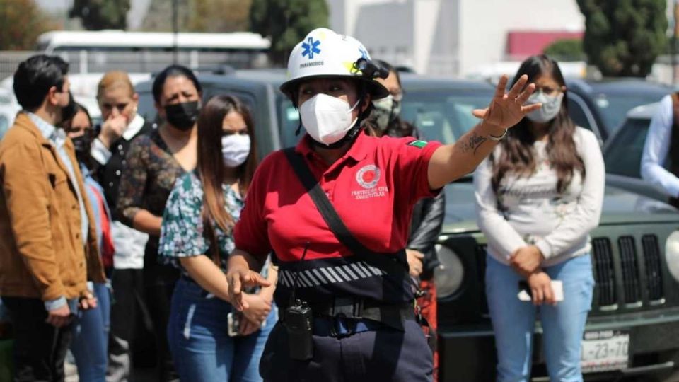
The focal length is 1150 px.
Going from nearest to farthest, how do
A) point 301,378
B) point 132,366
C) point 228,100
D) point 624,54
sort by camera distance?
point 301,378, point 228,100, point 132,366, point 624,54

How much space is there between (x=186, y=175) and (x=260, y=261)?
43.5 inches

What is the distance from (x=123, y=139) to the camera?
6879mm

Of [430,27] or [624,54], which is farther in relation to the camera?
[430,27]

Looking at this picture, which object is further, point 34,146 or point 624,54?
point 624,54

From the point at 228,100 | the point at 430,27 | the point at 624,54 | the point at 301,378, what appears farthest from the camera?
the point at 430,27

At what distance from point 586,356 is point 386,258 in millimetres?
2459

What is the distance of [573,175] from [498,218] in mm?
409

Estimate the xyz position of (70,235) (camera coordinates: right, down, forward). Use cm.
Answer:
(-123, 20, 523)

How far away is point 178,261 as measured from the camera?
16.6ft

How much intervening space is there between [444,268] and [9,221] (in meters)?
2.14

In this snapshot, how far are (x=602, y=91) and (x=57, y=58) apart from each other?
284 inches

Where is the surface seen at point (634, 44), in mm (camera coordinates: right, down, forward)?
(9681, -4800, 37750)

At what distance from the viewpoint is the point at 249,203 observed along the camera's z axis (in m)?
3.97

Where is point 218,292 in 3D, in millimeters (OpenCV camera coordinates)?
(-500, 420, 4758)

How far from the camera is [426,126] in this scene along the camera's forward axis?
23.1 ft

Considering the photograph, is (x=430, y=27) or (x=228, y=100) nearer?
(x=228, y=100)

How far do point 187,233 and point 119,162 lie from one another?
1.86m

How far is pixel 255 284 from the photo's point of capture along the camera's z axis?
3791mm

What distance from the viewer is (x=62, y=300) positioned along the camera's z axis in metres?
5.07

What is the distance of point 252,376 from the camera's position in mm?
4879

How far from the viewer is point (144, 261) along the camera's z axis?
18.8 ft

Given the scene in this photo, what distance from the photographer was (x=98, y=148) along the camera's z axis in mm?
6840
